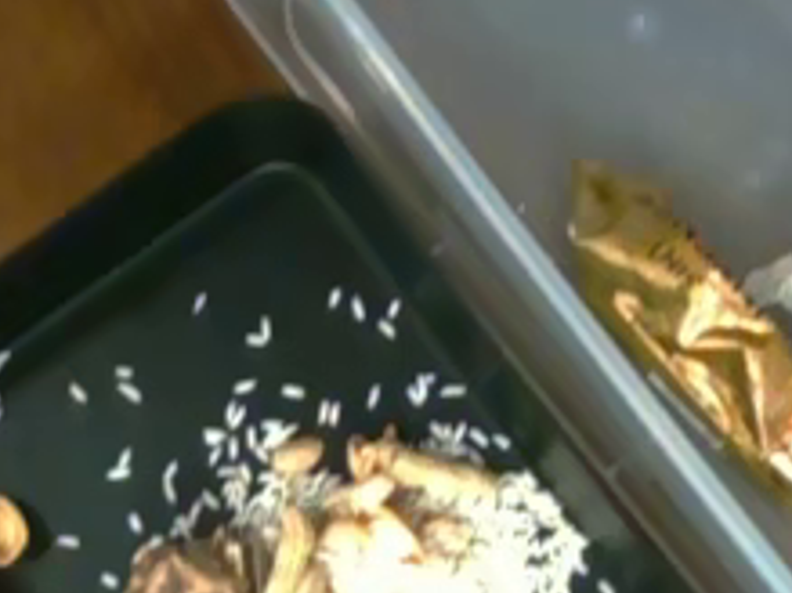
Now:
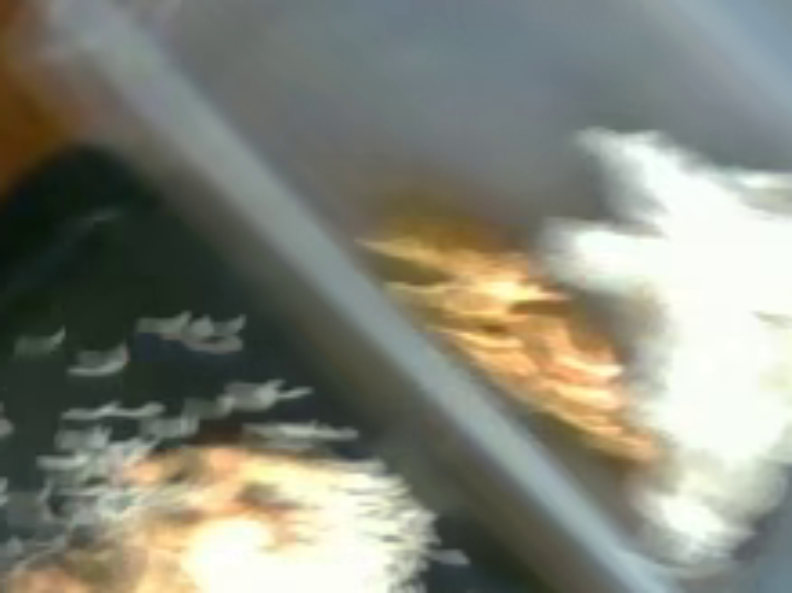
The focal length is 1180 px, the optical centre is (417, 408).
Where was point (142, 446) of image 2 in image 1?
[279, 431]
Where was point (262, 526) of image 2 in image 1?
[405, 533]
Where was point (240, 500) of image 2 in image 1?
[384, 503]
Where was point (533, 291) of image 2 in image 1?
[734, 316]
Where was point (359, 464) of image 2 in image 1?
[510, 477]
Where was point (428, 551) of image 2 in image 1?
[573, 580]
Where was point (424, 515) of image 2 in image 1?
[575, 541]
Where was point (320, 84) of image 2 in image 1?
[517, 48]
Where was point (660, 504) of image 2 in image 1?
out of view
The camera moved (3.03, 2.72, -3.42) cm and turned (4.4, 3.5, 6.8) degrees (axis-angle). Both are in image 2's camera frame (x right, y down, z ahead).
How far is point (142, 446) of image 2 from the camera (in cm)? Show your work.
In image 1: (279, 431)
Lens distortion: small
Corrected for the turn = (279, 431) rotated by (-4.4, -3.5, -6.8) degrees = (214, 543)
Disparity in y = 543 - 446 = 97 px
Pixels from centre = 543 - 408 = 135 px
Depth = (focal length * move down - pixels from centre * move ahead) / disparity = (1180 * 2.72 - 135 * (-3.42)) / 97 = (3209.6 - (-461.7)) / 97 = 3671.3 / 97 = 37.8 cm
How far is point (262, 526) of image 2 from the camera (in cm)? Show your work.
In image 1: (405, 533)
Lens distortion: small
Corrected for the turn = (405, 533) rotated by (-4.4, -3.5, -6.8) degrees = (353, 631)
Disparity in y = 631 - 526 = 105 px
Pixels from centre = 631 - 408 = 223 px
Depth = (focal length * move down - pixels from centre * move ahead) / disparity = (1180 * 2.72 - 223 * (-3.42)) / 105 = (3209.6 - (-762.66)) / 105 = 3972.26 / 105 = 37.8 cm
